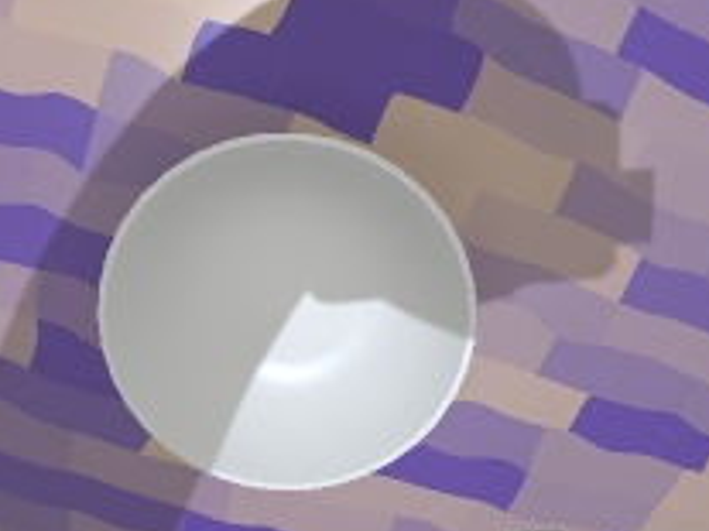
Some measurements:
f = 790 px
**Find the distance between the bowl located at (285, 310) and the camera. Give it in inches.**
About 13.8 inches.

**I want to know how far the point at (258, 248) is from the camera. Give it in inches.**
About 13.5 inches.

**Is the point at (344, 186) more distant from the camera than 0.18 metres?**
Yep.

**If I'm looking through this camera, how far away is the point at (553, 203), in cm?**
About 34.2 centimetres.

